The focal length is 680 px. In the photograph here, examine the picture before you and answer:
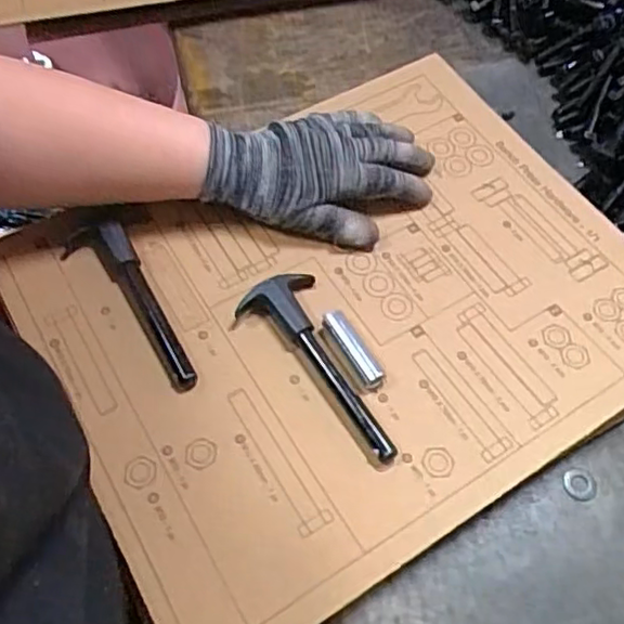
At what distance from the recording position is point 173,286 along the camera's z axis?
1.436 feet

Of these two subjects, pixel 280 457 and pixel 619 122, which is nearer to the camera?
pixel 280 457

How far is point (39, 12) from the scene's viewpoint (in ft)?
1.86

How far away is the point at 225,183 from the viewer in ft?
1.41

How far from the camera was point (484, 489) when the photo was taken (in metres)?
0.38

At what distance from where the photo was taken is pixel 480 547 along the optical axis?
40.8 cm

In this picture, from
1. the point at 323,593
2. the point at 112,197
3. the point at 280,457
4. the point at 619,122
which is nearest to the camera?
the point at 323,593

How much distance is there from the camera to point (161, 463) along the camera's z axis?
380 mm

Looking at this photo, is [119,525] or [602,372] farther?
[602,372]

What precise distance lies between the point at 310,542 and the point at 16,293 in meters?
0.23

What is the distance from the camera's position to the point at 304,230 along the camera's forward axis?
1.490 feet

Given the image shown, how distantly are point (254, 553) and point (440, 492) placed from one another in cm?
10.5

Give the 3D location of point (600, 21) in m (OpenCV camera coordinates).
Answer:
(0.246, -0.249, 0.577)

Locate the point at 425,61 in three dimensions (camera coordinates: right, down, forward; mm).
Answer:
(93, -206, 554)

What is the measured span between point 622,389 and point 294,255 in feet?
0.72

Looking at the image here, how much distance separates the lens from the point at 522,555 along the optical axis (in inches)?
16.09

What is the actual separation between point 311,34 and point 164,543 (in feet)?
1.51

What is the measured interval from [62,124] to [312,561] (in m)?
0.28

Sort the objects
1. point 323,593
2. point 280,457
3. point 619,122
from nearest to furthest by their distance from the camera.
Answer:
point 323,593 < point 280,457 < point 619,122

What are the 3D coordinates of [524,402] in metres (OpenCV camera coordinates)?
(0.125, 0.053, 0.407)

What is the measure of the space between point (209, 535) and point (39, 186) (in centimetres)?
22.8

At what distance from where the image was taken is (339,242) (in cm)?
45.6

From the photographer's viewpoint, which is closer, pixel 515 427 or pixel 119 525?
pixel 119 525
